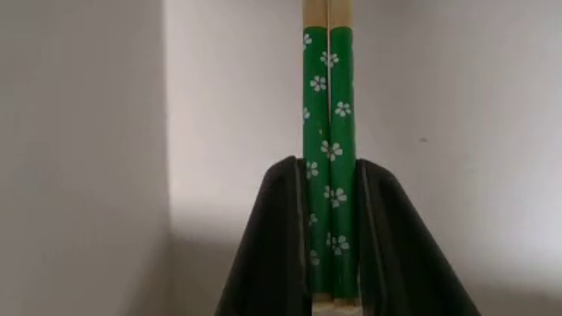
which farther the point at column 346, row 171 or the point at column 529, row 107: The point at column 529, row 107
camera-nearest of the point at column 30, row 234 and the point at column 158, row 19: The point at column 30, row 234
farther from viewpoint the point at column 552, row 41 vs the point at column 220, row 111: The point at column 220, row 111
